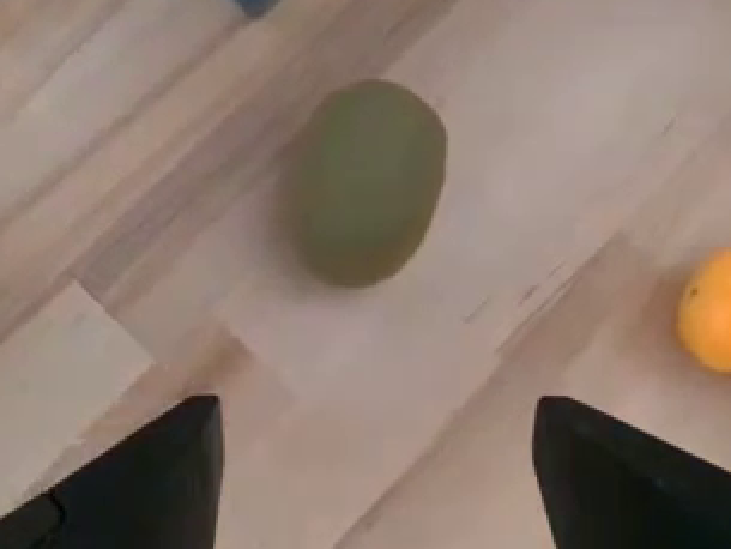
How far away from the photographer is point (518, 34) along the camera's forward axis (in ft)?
1.049

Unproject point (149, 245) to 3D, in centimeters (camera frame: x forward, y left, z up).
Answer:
(27.8, 7.9, 1.0)

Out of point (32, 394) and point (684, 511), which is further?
point (32, 394)

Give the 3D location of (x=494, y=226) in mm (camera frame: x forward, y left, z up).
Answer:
(307, -49, 18)

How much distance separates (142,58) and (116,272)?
0.081 m

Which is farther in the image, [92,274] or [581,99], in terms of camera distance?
[581,99]

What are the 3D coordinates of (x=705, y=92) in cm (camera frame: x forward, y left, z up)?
(33.4, -14.0, 7.5)

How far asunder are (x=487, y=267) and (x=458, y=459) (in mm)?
74

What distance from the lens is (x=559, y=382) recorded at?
0.996ft

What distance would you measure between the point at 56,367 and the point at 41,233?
0.158 ft

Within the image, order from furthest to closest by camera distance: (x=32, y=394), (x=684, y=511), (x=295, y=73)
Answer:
(x=295, y=73) > (x=32, y=394) > (x=684, y=511)

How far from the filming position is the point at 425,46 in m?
0.311

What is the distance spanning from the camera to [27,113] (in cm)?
27.5

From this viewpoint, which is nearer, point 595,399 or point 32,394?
point 32,394

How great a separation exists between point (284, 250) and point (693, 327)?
0.497ft

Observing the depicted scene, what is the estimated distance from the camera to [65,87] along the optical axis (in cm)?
27.9

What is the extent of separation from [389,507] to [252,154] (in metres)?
0.140

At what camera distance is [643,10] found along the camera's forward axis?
333 millimetres

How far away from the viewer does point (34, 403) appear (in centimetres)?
26.2

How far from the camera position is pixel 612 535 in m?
0.086

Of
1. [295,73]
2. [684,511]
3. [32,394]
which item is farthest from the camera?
[295,73]

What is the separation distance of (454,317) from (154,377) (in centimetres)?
11.4

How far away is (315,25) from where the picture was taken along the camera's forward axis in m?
0.302
